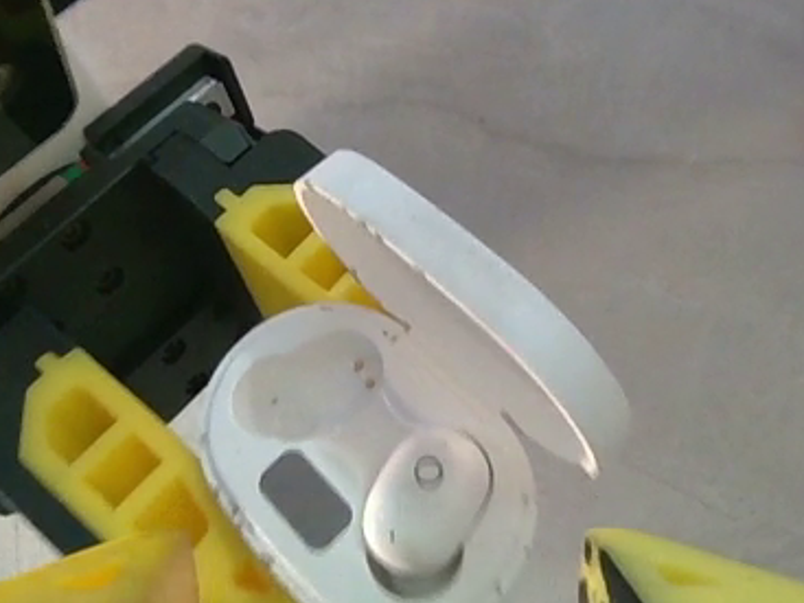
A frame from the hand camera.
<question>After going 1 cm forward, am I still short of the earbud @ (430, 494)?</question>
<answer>Yes</answer>
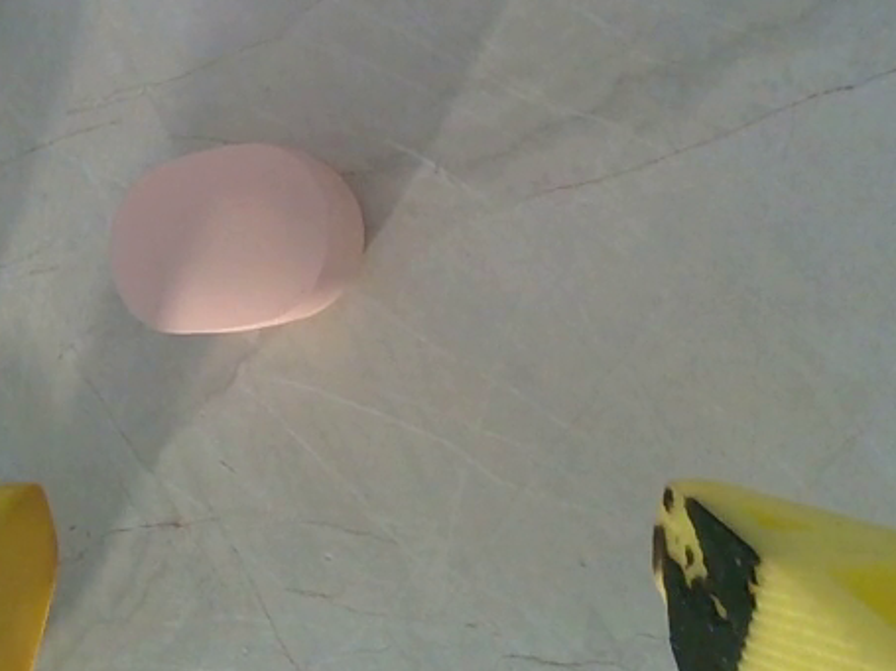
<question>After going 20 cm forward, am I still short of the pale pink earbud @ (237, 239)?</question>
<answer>No</answer>
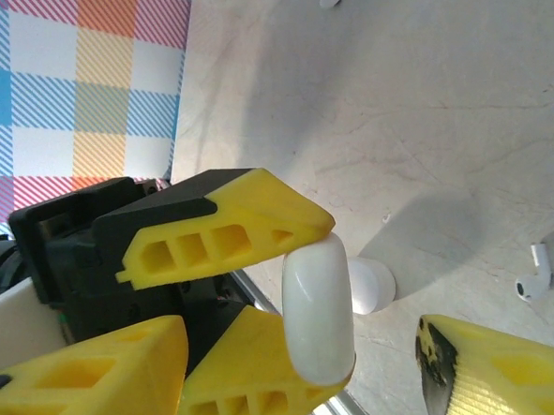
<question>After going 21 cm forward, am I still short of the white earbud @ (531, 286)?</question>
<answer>No</answer>
